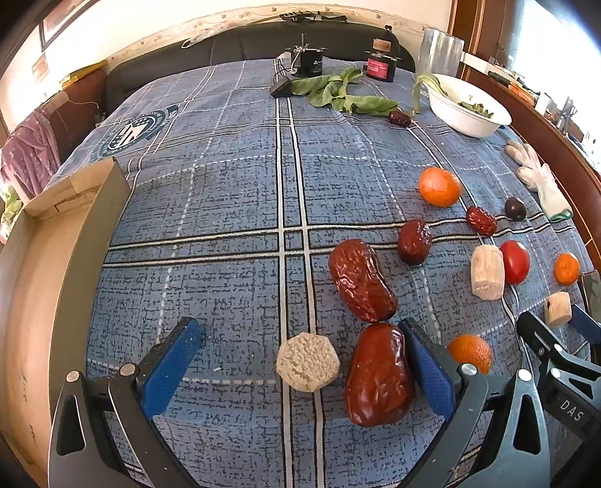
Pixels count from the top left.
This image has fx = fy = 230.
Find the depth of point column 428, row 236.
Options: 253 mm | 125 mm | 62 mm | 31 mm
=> 125 mm
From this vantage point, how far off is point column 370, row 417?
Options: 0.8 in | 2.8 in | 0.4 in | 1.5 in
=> 2.8 in
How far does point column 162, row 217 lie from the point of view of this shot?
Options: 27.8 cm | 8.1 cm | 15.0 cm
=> 15.0 cm
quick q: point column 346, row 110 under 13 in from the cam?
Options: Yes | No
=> Yes
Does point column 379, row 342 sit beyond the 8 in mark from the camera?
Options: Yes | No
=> No
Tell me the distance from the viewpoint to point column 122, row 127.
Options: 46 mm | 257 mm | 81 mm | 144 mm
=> 257 mm
